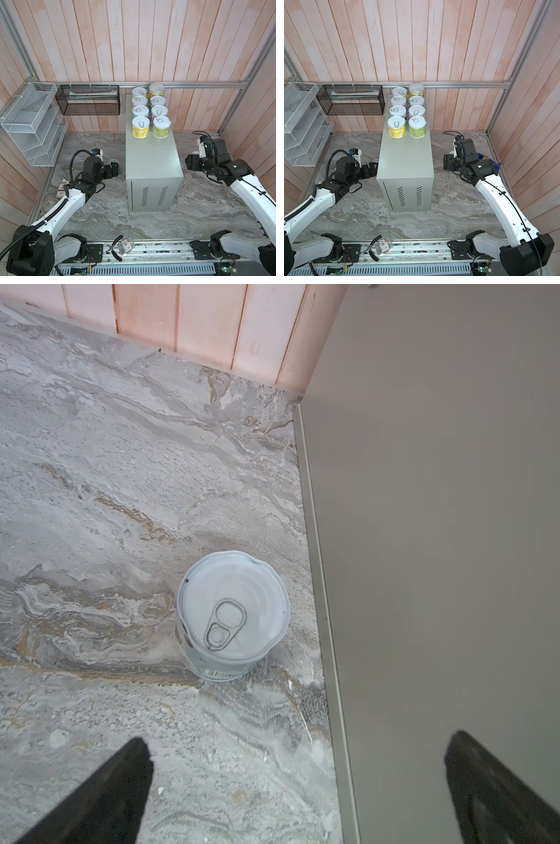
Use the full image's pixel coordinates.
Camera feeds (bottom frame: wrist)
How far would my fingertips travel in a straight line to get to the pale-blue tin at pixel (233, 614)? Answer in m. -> 0.123 m
